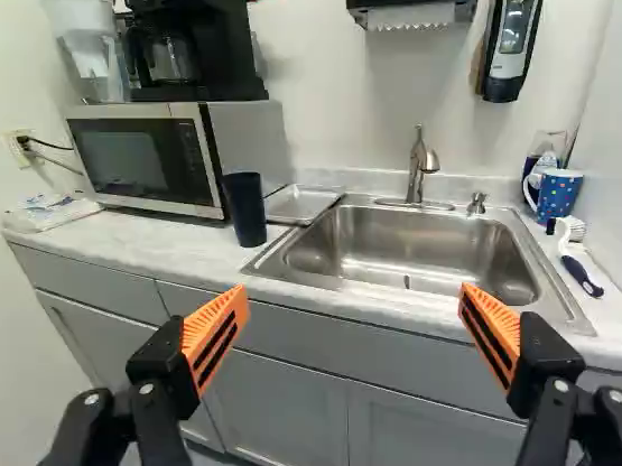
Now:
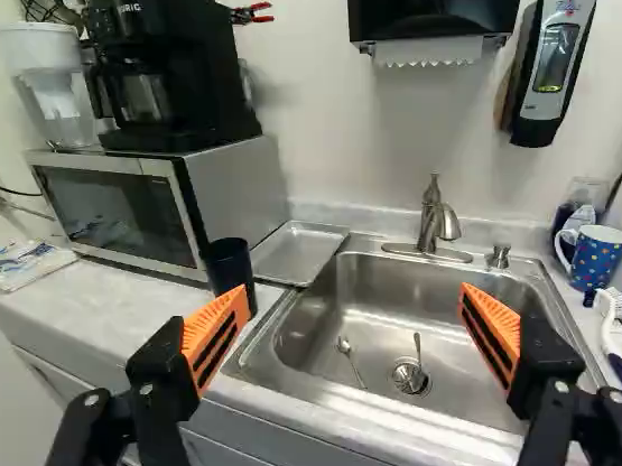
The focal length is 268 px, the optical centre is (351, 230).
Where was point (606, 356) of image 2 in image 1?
[560, 259]
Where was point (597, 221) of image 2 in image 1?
[559, 165]
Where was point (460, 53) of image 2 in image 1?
[436, 17]
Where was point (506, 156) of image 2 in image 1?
[480, 114]
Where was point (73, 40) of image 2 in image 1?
[110, 10]
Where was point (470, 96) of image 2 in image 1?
[449, 64]
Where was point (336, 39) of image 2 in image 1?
[334, 16]
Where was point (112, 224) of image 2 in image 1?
[137, 171]
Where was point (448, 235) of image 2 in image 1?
[429, 168]
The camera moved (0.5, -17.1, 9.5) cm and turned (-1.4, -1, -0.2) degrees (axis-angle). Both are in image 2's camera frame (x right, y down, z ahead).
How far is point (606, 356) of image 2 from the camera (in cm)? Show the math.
Same point in image 1: (560, 259)
Lens distortion: too large to triangulate
Depth by eye ≈ 46.8 cm
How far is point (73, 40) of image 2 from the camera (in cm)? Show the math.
Same point in image 1: (110, 10)
Lens distortion: too large to triangulate
Depth by eye ≈ 57.8 cm
